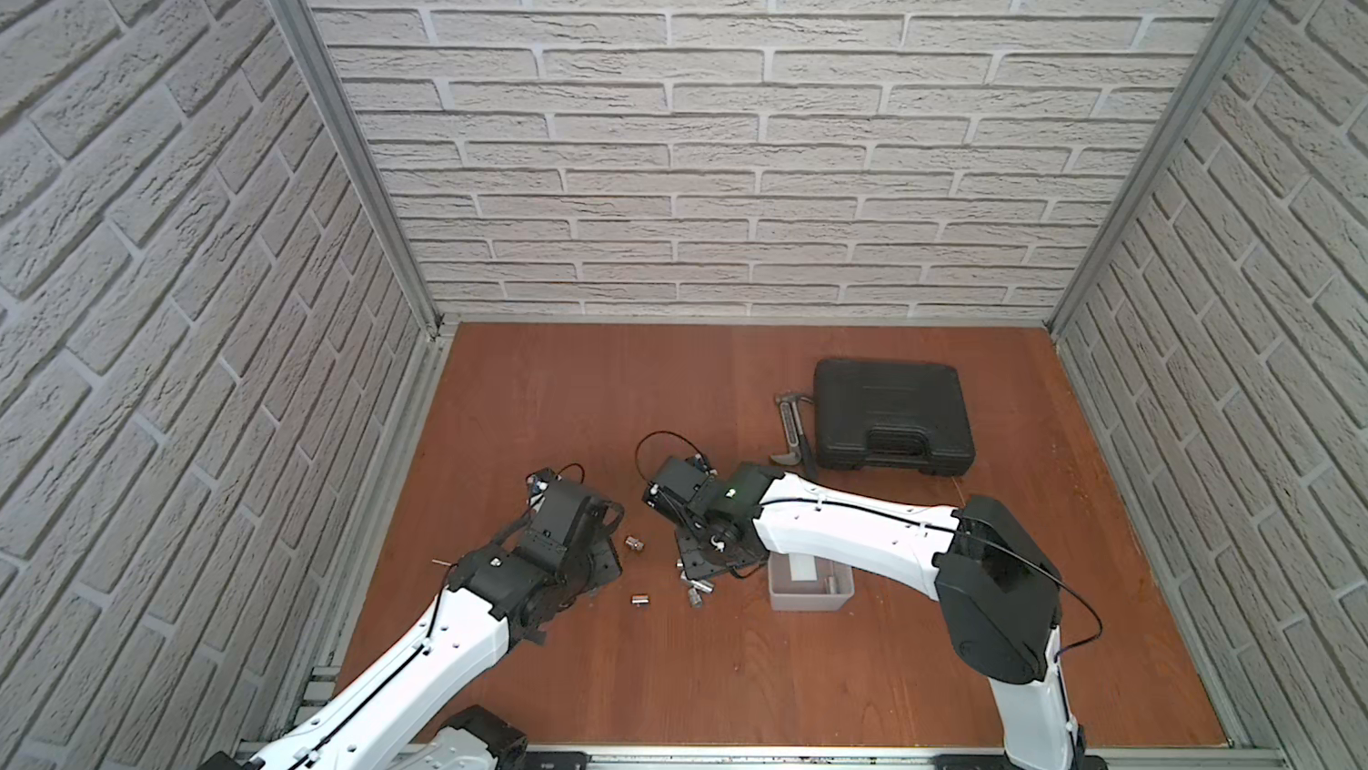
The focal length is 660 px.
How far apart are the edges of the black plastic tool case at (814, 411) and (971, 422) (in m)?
0.241
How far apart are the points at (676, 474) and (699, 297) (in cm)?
59.6
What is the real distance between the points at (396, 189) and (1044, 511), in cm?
112.9
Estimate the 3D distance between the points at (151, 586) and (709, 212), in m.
0.855
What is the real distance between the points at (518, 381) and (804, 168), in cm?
59.6
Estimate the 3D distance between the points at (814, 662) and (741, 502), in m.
0.346
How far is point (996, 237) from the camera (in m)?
1.124
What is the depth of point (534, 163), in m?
1.018
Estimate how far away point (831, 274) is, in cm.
119.4
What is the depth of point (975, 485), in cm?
102.0
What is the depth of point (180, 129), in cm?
67.1
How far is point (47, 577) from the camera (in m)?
0.545
